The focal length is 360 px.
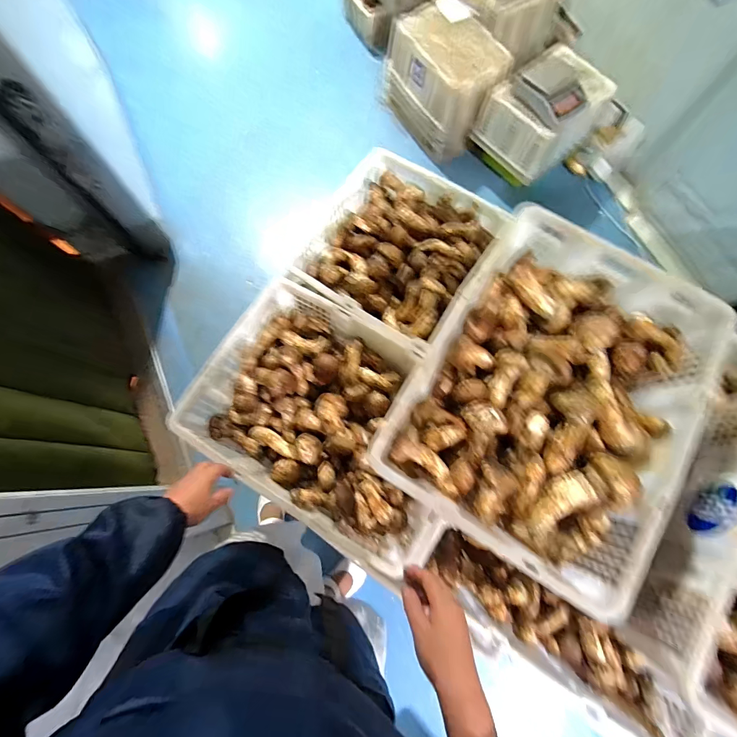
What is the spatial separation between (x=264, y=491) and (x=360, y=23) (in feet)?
7.09

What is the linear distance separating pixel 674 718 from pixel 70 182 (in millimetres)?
1776

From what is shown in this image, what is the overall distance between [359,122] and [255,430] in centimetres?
168.9

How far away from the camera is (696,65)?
4.029ft

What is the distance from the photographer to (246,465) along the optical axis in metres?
0.62

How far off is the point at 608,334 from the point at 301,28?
2252mm

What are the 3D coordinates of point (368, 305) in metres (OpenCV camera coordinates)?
(-0.001, -0.128, 0.732)

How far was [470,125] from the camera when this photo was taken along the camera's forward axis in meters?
1.47

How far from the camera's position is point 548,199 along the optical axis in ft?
5.72

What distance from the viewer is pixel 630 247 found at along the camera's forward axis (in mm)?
1484

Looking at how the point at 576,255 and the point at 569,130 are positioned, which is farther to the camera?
the point at 569,130

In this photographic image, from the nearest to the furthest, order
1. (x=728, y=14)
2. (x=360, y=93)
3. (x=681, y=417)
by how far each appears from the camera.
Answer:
(x=681, y=417), (x=728, y=14), (x=360, y=93)

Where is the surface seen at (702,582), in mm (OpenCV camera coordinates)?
(431, 276, 466)

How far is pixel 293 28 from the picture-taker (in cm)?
186.4

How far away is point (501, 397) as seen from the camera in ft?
1.71

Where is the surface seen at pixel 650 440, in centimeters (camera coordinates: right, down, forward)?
(39.3, 10.1, 50.4)

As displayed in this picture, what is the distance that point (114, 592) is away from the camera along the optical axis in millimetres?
341

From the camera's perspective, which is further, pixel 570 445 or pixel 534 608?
pixel 534 608

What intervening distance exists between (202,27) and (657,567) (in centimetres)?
281.7

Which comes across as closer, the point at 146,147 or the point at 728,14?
the point at 728,14

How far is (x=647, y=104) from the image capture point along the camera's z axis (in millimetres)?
1383

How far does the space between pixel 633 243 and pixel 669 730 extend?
154.0 centimetres

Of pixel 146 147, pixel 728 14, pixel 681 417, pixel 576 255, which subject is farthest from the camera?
pixel 146 147
